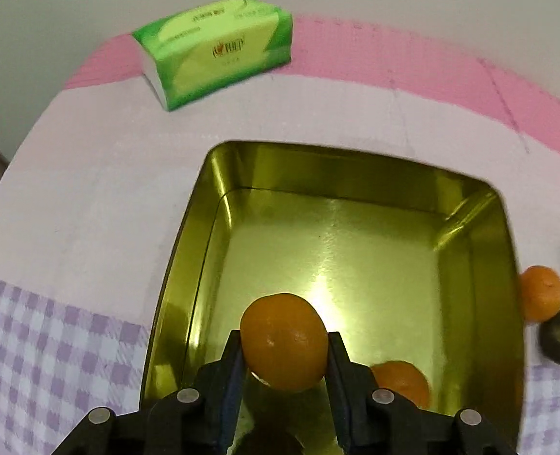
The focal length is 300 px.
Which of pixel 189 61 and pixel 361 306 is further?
pixel 189 61

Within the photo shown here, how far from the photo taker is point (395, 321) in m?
0.156

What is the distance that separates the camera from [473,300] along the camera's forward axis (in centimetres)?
15.6

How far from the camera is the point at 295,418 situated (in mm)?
133

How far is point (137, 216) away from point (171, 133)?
81 mm

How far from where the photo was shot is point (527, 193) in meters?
0.203

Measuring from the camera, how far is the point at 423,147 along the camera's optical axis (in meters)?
0.220

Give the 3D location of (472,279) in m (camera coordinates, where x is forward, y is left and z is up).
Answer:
(0.160, -0.124, -0.030)

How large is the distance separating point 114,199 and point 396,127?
23.3cm

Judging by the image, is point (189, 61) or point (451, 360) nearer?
point (451, 360)

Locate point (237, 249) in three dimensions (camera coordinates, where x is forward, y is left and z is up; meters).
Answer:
(0.177, 0.025, -0.013)

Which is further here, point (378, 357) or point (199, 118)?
point (199, 118)

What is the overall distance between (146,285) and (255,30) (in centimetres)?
22.4

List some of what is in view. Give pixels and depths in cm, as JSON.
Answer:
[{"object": "green tissue pack", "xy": [217, 50], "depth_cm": 21.9}, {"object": "toffee tin", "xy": [360, 234], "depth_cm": 18.1}]

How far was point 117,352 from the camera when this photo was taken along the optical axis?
148 millimetres

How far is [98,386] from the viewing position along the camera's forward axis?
0.451 feet

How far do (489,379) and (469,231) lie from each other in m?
0.095

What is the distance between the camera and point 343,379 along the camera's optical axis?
3.29 inches
